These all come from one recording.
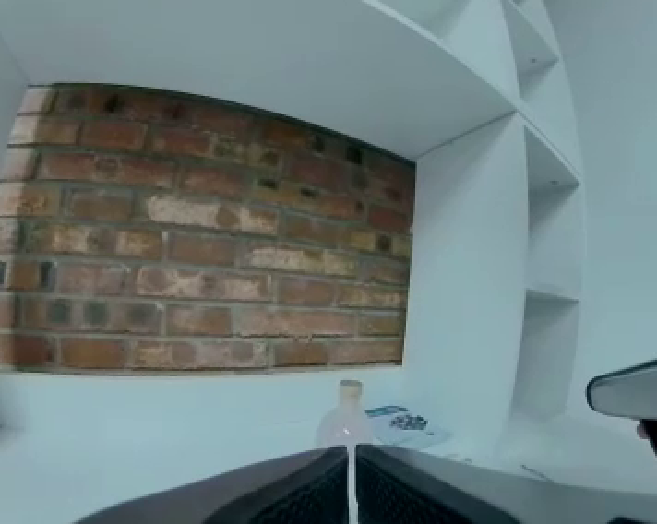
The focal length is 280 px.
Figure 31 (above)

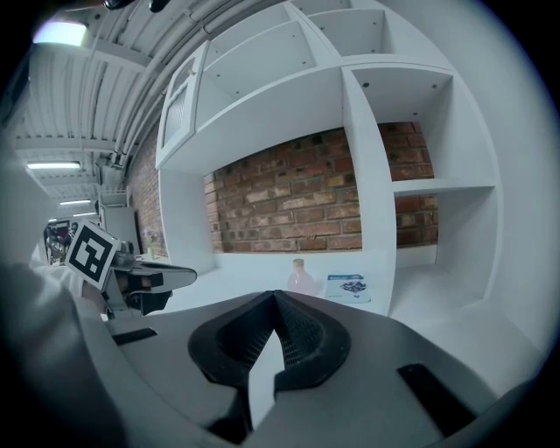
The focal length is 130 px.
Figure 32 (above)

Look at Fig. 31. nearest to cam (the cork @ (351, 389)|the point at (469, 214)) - the cork @ (351, 389)
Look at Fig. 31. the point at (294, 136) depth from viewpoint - 53 cm
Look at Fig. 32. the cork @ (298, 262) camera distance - 34 cm
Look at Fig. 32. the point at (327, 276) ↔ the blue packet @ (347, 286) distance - 9 cm
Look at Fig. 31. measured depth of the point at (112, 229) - 39 cm
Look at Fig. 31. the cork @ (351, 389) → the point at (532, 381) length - 46 cm
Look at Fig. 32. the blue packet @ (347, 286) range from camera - 34 cm
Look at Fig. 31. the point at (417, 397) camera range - 45 cm
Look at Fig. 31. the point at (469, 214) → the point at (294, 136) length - 35 cm
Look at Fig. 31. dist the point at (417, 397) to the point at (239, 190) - 49 cm
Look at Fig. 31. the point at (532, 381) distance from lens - 48 cm
